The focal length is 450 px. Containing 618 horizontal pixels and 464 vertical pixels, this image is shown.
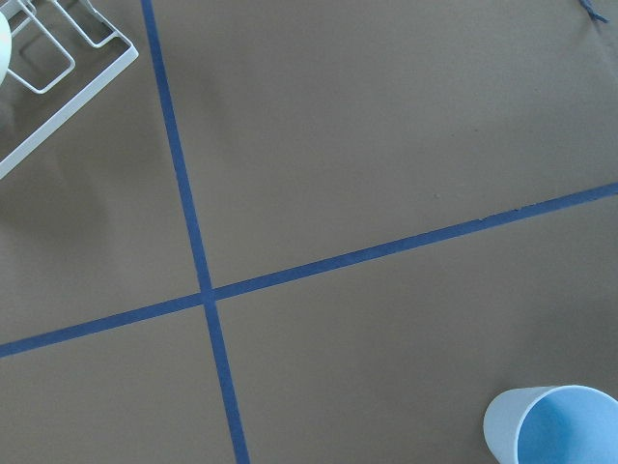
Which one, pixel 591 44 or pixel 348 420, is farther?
pixel 591 44

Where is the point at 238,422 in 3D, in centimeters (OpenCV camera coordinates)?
(-5.4, 14.1, 33.6)

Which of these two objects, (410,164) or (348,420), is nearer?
(348,420)

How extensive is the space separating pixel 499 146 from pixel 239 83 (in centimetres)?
23.2

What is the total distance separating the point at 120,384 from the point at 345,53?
0.335m

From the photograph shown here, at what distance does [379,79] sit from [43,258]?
32.2 cm

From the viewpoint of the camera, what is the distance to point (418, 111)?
0.389 m

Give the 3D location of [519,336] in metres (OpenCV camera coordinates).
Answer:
(0.160, 0.078, 0.344)

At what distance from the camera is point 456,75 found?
0.397 meters

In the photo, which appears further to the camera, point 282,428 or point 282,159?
point 282,159

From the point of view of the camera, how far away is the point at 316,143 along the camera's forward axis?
386 millimetres

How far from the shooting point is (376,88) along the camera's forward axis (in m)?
0.396

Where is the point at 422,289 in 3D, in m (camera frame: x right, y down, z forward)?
(0.089, 0.043, 0.354)

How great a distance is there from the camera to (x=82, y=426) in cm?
33.9

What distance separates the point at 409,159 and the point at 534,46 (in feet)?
0.520

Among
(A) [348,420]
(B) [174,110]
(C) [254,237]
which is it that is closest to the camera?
(A) [348,420]

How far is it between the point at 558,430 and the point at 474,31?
1.104 feet

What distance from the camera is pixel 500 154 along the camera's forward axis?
37.8 cm

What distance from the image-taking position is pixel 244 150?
386 mm

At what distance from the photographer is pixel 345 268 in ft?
1.181

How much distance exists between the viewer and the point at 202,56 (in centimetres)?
40.8

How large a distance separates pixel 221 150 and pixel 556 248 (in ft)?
0.942

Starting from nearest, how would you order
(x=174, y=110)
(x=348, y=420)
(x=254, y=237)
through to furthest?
(x=348, y=420), (x=254, y=237), (x=174, y=110)
